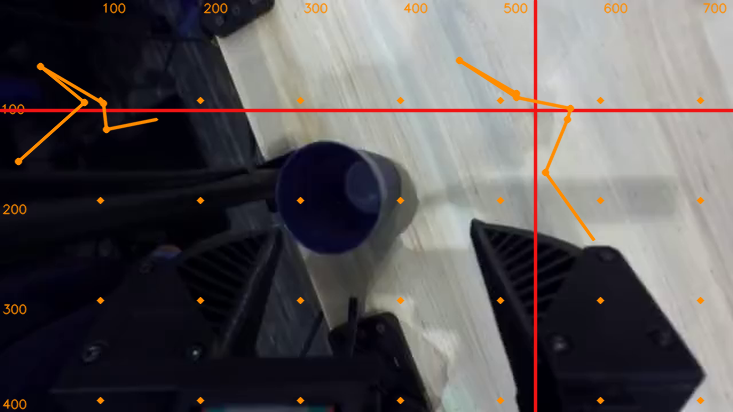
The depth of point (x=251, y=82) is 40 centimeters.
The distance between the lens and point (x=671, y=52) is 29 centimeters.
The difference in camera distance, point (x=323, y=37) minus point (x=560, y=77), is 5 centimeters.
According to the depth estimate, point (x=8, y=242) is 16 centimeters from the camera.
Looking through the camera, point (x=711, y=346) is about 31 centimeters away.
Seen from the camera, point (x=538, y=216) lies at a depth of 33 centimeters.
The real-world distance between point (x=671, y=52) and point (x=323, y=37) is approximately 27 centimeters.
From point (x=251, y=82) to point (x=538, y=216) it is 29 centimeters.
